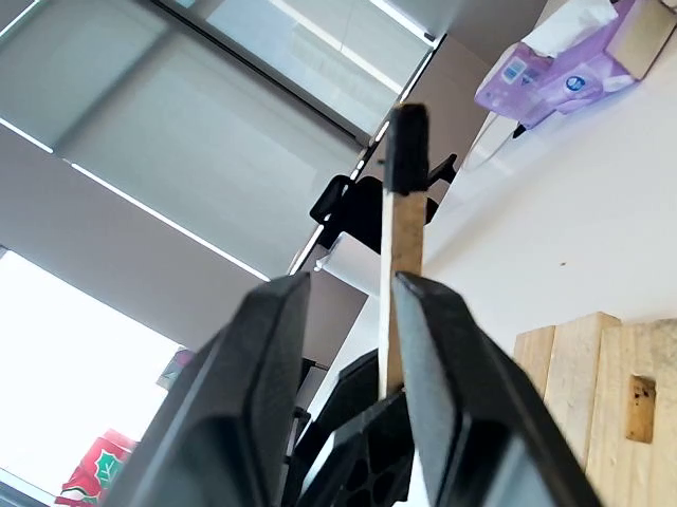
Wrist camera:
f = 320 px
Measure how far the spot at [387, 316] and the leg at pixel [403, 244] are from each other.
approx. 2.4 cm

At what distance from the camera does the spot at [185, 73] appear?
approx. 179.8 cm

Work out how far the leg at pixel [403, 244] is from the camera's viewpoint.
approx. 9.3 cm

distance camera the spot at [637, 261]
approx. 23.5 cm

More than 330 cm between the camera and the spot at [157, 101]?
no

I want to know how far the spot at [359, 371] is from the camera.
approx. 15.1 cm

